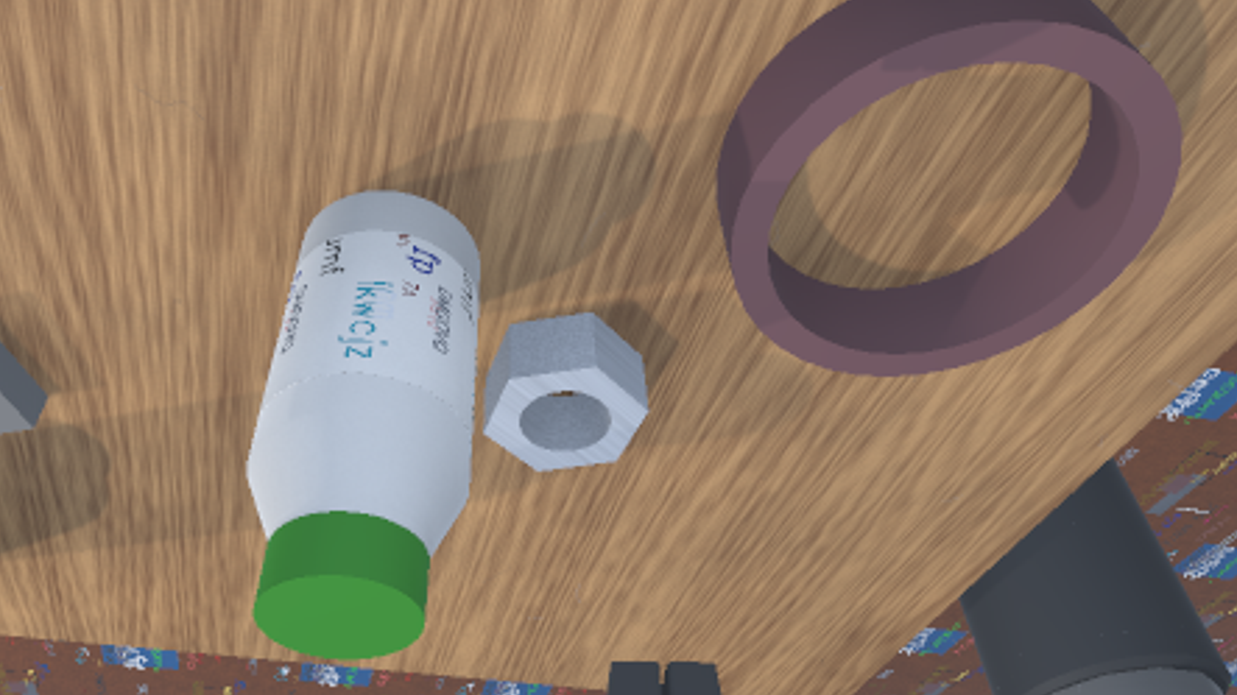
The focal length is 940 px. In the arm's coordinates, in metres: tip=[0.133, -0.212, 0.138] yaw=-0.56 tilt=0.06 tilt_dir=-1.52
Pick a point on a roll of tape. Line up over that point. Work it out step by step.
Roll of tape: pixel (1015, 274)
Going straight down, the gripper lands at: (602, 126)
Error right in the image ~ 0.103 m
Error up in the image ~ -0.034 m
Image right, in the arm's axes = (cos(yaw), sin(yaw)) = (cos(-0.56), sin(-0.56)) = (0.847, -0.531)
Image up, in the arm's axes = (-sin(yaw), cos(yaw)) = (0.531, 0.847)
Move = error right * image right + error up * image up = 0.103 * (0.847, -0.531) + (-0.034) * (0.531, 0.847) = (0.069, -0.083) m
Goal = tip + move = (0.133, -0.212) + (0.069, -0.083) = (0.202, -0.295) m
Length of the move = sqrt(0.069**2 + (-0.083)**2) = 0.108 m
Lined up to begin with (within 0.02 m)? 0.108 >= 0.02, so no
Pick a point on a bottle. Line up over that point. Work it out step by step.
Bottle: pixel (367, 425)
Going straight down, the gripper lands at: (602, 126)
Error right in the image ~ -0.045 m
Error up in the image ~ -0.018 m
Image right, in the arm's axes = (cos(yaw), sin(yaw)) = (cos(-0.56), sin(-0.56)) = (0.847, -0.531)
Image up, in the arm's axes = (-sin(yaw), cos(yaw)) = (0.531, 0.847)
Move = error right * image right + error up * image up = -0.045 * (0.847, -0.531) + (-0.018) * (0.531, 0.847) = (-0.048, 0.009) m
Goal = tip + move = (0.133, -0.212) + (-0.048, 0.009) = (0.085, -0.203) m
Length of the move = sqrt((-0.048)**2 + 0.009**2) = 0.049 m
Lined up to begin with (within 0.02 m)? 0.049 >= 0.02, so no
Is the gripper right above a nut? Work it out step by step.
Nut: pixel (565, 420)
Going straight down, the gripper lands at: (602, 126)
Error right in the image ~ -0.006 m
Error up in the image ~ -0.088 m
Image right, in the arm's axes = (cos(yaw), sin(yaw)) = (cos(-0.56), sin(-0.56)) = (0.847, -0.531)
Image up, in the arm's axes = (-sin(yaw), cos(yaw)) = (0.531, 0.847)
Move = error right * image right + error up * image up = -0.006 * (0.847, -0.531) + (-0.088) * (0.531, 0.847) = (-0.052, -0.071) m
Goal = tip + move = (0.133, -0.212) + (-0.052, -0.071) = (0.081, -0.283) m
Length of the move = sqrt((-0.052)**2 + (-0.071)**2) = 0.088 m
Lined up (within 0.02 m)? 0.088 >= 0.02, so no
